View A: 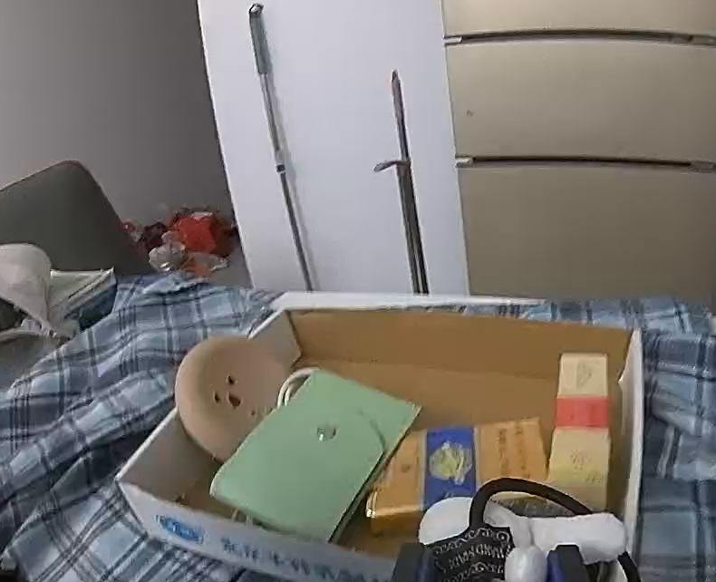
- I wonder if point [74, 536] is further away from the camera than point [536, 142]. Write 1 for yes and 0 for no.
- 0
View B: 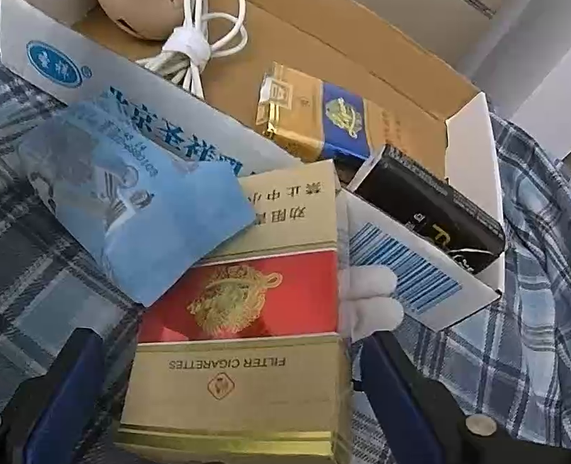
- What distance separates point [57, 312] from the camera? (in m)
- It's about 0.12 meters away.
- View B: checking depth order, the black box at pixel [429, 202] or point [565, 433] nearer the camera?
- I'd say the black box at pixel [429, 202].
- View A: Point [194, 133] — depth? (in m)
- Somewhere near 3.45 meters.
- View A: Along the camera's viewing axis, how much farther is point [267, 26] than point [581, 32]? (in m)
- About 0.75 meters further away.
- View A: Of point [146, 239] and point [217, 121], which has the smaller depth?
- Point [217, 121] is nearer the lens.
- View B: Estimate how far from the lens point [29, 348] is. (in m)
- 0.11 meters or so.
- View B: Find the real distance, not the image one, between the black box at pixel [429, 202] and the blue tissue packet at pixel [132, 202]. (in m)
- It comes to 0.11 meters.
